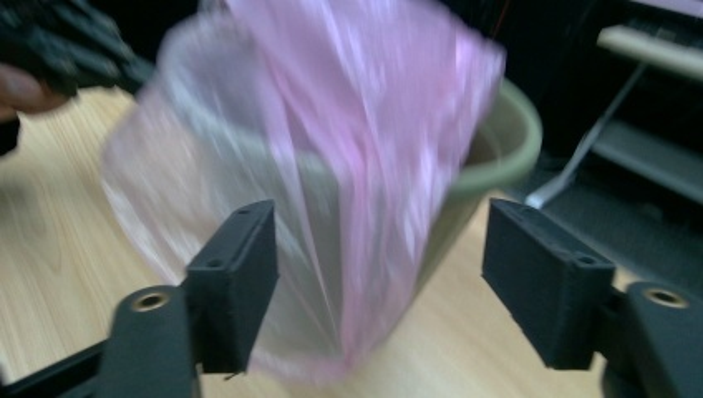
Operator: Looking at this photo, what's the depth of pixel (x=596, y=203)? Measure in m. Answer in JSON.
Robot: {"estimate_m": 1.804}
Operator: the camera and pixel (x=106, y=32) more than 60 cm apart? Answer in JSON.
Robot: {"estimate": false}
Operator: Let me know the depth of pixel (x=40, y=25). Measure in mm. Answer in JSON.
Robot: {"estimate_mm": 235}
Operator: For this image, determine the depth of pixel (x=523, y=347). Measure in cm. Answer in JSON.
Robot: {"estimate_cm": 32.2}
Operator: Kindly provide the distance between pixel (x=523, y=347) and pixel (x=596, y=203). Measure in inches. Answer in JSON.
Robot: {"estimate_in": 72.4}
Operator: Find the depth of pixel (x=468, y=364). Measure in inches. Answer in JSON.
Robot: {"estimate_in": 11.8}
